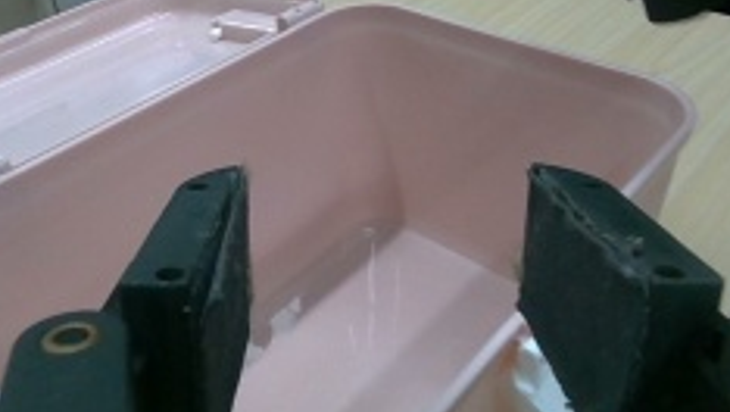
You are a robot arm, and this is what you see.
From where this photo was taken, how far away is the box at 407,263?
35.4 cm

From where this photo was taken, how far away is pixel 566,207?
8.3 cm

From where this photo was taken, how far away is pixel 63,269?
24.1 cm

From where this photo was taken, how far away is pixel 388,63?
31.1 cm

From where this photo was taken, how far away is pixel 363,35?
30.5 cm

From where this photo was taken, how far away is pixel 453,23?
27.9 cm

